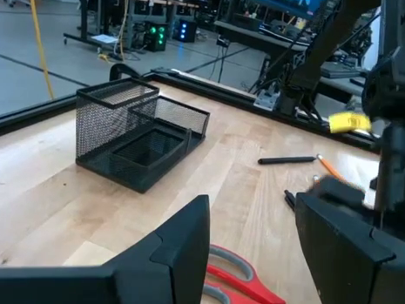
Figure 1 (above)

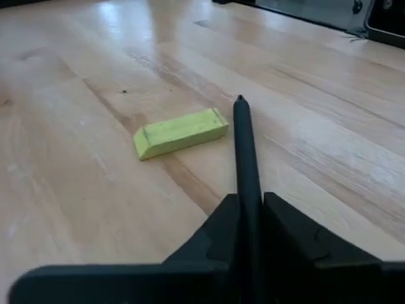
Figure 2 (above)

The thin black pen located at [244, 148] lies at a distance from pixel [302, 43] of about 163 mm.
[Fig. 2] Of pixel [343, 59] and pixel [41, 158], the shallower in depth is pixel [41, 158].
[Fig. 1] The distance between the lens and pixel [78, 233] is 279 mm.
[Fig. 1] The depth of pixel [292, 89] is 665 mm.
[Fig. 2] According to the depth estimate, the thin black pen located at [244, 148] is 131 mm from the camera.
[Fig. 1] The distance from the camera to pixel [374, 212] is 215 mm.
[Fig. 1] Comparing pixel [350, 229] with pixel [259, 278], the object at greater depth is pixel [259, 278].
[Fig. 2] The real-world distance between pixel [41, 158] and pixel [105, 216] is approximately 58 mm.
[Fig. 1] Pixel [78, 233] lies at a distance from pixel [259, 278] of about 181 mm.
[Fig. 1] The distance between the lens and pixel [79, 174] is 354 mm.
